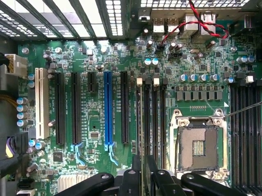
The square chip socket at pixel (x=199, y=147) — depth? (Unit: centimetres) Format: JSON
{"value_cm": 20.9}
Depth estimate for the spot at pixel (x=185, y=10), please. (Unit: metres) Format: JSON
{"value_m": 0.174}
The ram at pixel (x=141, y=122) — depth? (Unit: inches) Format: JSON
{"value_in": 7.5}
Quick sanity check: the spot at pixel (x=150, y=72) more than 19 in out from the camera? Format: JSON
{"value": false}
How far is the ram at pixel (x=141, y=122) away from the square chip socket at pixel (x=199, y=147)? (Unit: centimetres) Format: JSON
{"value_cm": 8.7}
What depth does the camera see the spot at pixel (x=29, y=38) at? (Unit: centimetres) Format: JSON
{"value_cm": 19.7}
